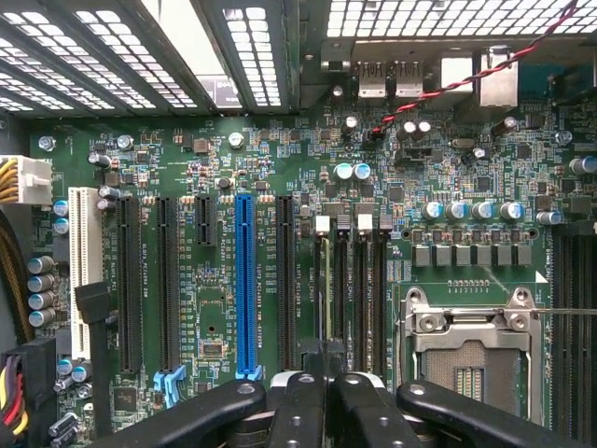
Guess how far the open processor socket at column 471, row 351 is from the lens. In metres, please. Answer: 0.189 metres
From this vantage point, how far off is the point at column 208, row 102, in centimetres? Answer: 17.3 centimetres
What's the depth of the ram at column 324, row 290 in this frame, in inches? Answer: 7.5 inches
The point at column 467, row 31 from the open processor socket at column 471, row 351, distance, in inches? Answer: 6.0 inches
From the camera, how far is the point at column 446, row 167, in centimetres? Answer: 19.1 centimetres
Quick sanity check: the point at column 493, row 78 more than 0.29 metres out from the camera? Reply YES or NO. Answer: NO
